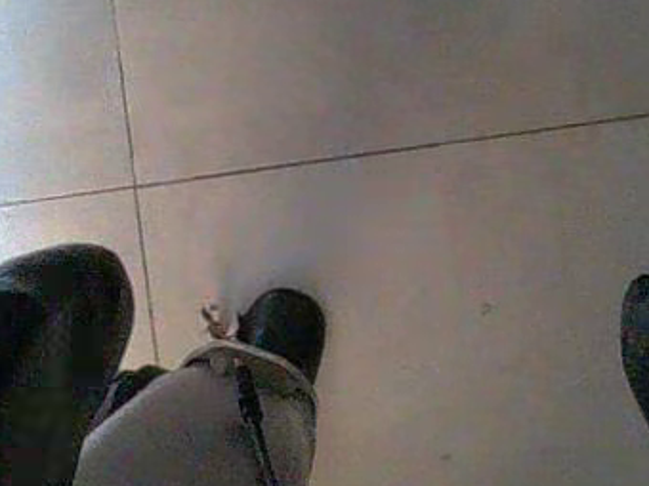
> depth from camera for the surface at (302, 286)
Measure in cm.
~64.4 cm.
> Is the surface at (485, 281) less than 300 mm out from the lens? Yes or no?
No.
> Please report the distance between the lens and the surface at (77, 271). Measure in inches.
~3.4 in.
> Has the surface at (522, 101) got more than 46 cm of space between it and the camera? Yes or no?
Yes.
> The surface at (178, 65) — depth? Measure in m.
~0.642 m.
